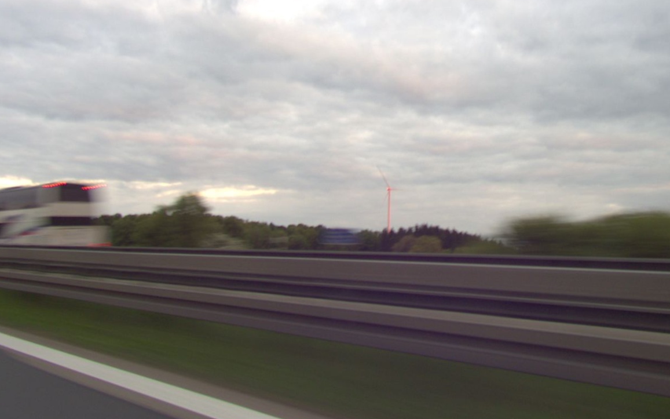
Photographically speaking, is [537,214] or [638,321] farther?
[537,214]

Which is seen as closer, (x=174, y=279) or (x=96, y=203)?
(x=174, y=279)

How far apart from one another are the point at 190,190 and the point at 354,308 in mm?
31745

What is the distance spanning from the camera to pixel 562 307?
19.5 feet

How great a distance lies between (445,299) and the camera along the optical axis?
6948 mm

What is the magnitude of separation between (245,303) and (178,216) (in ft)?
96.9

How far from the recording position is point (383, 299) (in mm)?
7578

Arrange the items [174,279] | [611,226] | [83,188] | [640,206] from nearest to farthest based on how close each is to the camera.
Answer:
[174,279] → [611,226] → [640,206] → [83,188]

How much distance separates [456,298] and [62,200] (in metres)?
25.5

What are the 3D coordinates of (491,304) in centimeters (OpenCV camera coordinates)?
(172, 101, 615)

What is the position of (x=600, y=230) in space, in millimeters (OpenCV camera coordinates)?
(9983, 782, 20862)

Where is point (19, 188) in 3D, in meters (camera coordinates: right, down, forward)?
(-15.84, -1.01, 31.01)

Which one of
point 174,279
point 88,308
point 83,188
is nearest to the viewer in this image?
point 88,308

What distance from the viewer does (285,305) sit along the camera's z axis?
41.7 feet

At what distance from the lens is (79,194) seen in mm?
27306

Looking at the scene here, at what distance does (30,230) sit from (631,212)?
27396 millimetres

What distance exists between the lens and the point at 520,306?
6.25 meters

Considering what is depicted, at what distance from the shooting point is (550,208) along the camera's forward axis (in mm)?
20646

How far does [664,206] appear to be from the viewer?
21.3 m

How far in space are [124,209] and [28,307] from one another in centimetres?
1851

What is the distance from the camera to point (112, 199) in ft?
93.6

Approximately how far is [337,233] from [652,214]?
13.8 meters

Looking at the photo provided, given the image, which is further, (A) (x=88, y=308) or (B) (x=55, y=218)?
(B) (x=55, y=218)
